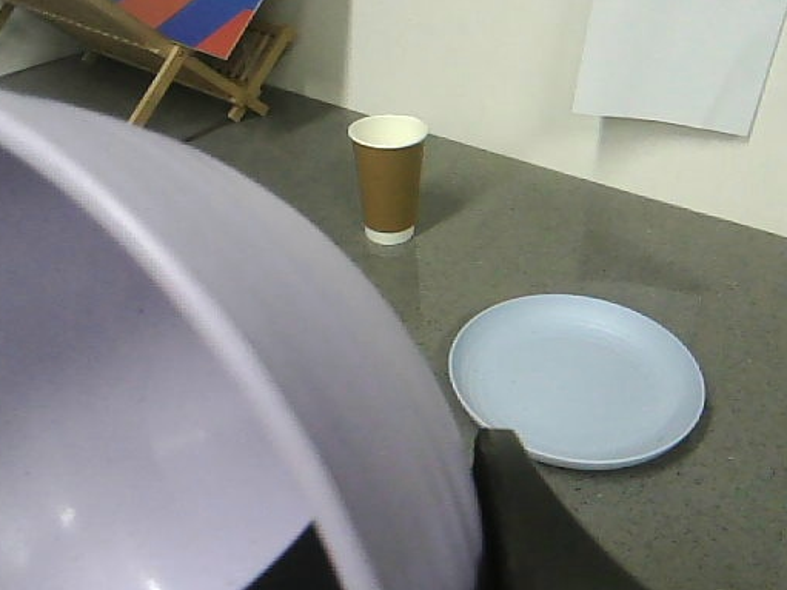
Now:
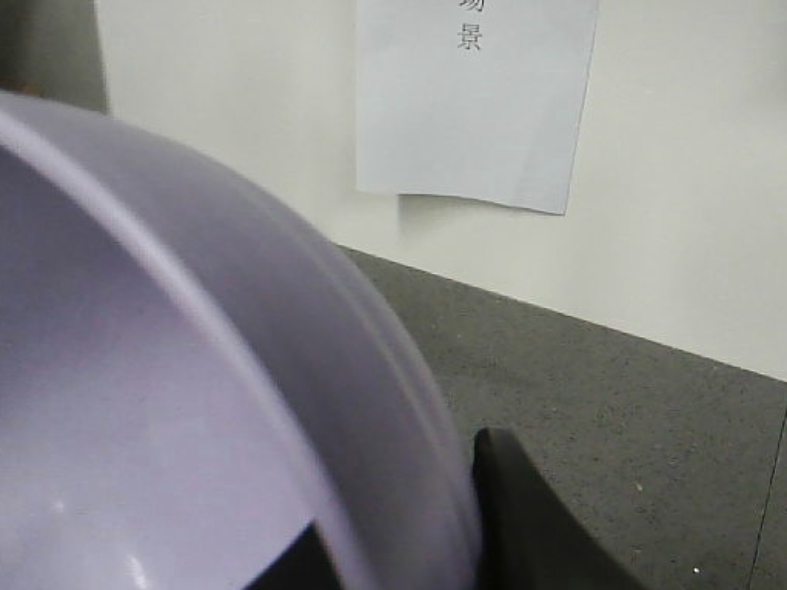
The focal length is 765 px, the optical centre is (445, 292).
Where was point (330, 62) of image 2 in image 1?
[555, 9]
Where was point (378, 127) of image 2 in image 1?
[599, 59]
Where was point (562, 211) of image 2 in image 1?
[747, 133]
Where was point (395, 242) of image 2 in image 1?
[589, 163]
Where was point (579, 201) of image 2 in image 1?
[763, 124]
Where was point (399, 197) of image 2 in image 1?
[603, 119]
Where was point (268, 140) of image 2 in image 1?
[488, 77]
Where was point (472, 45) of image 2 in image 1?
out of view
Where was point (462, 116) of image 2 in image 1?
[671, 51]
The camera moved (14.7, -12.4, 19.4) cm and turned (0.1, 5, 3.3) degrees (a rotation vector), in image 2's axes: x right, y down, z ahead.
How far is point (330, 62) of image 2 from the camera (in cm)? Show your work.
In image 1: (555, 9)
Lens distortion: small
With the camera's turn undone = (555, 9) rotated by (-0.1, -5, -3.3) degrees = (471, 9)
Parallax in x = 471 - 330 = 141 px
Pixels from centre = 471 - 445 = 26 px
Depth = (focal length · move right - pixels from centre · move ahead) / parallax = (765 · 14.7 - 26 · 19.4) / 141 = (11245.5 - 504.4) / 141 = 10741.1 / 141 = 76.2 cm
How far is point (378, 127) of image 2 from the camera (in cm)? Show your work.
In image 1: (599, 59)
Lens distortion: small
With the camera's turn undone = (599, 59) rotated by (-0.1, -5, -3.3) degrees = (517, 57)
Parallax in x = 517 - 378 = 139 px
Pixels from centre = 517 - 445 = 72 px
Depth = (focal length · move right - pixels from centre · move ahead) / parallax = (765 · 14.7 - 72 · 19.4) / 139 = (11245.5 - 1396.8) / 139 = 9848.7 / 139 = 70.9 cm
